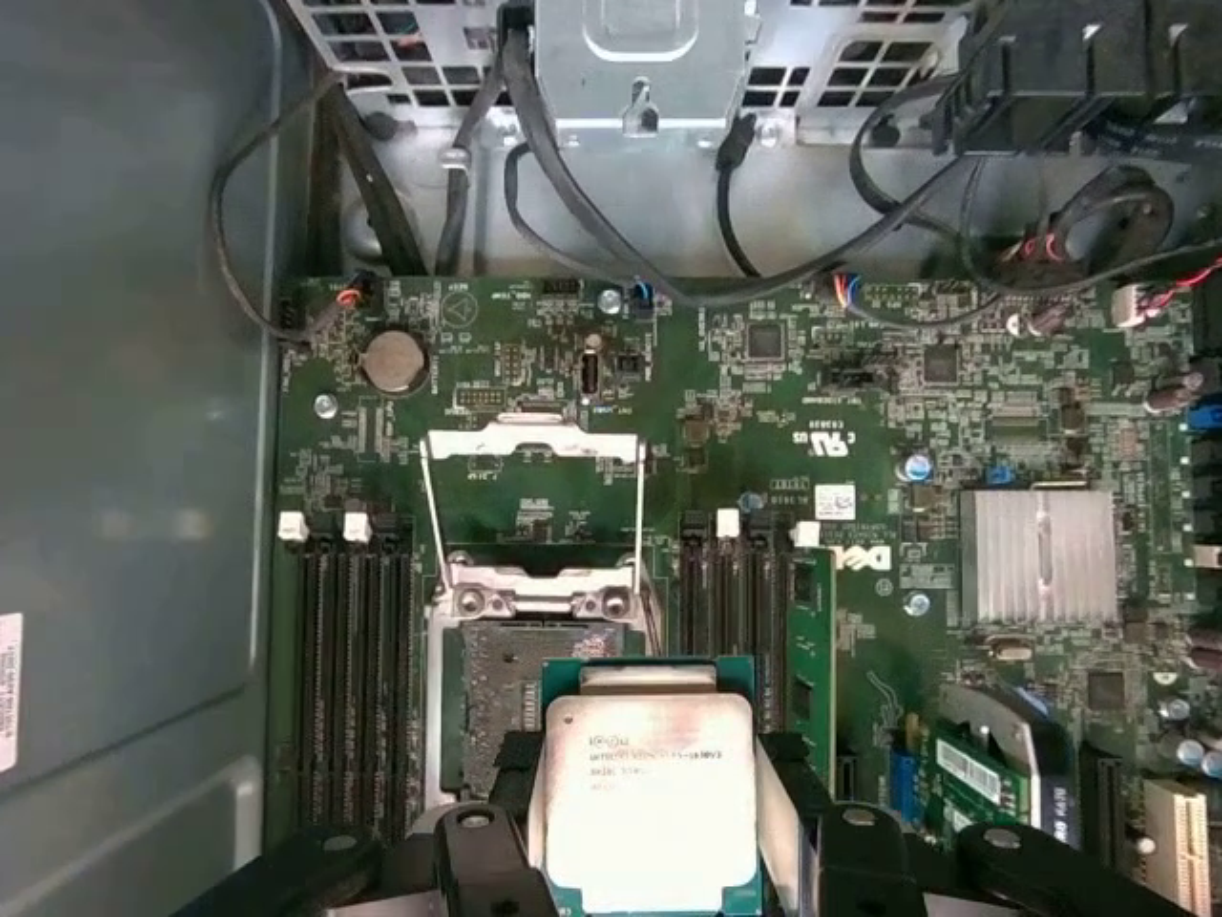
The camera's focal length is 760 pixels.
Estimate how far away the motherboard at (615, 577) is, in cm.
24.8
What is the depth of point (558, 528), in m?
0.249
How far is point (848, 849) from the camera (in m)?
0.102
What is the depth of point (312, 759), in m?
0.243
